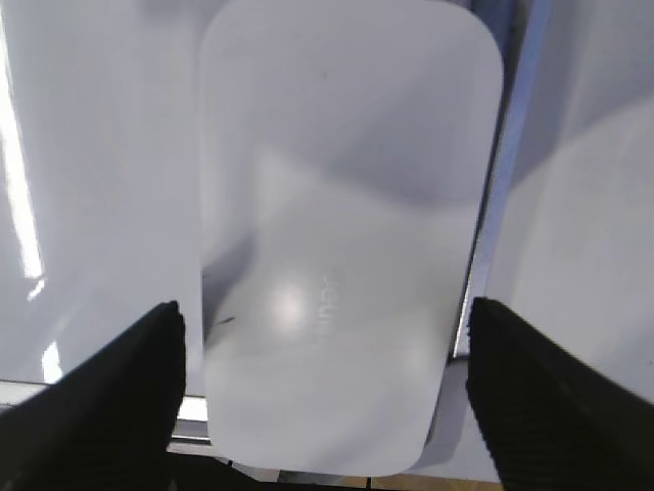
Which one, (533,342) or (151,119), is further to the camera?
(151,119)

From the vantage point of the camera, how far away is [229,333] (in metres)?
0.12

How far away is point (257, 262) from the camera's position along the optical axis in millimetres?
114

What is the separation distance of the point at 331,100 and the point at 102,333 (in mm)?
118

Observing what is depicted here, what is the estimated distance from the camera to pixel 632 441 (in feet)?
0.21

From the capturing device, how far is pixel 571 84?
0.14m

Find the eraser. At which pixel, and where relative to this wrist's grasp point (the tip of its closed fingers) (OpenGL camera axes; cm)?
(342, 235), offset (0.4, 2.3, 1.1)

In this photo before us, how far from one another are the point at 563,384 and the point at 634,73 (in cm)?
9.7

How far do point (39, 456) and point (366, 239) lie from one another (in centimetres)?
7.0

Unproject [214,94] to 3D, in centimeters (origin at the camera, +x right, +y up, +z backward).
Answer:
(-2.4, 2.7, -10.3)

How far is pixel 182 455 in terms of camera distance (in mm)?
213

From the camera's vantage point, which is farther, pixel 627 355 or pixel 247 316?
pixel 627 355

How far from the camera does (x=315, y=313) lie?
11.9cm

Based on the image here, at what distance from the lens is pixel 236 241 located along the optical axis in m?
0.11

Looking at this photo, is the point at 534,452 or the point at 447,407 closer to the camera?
the point at 534,452

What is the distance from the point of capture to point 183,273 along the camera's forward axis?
0.521ft

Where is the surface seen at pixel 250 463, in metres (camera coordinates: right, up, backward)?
(-0.023, -0.069, -0.147)

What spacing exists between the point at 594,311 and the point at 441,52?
11.3 cm
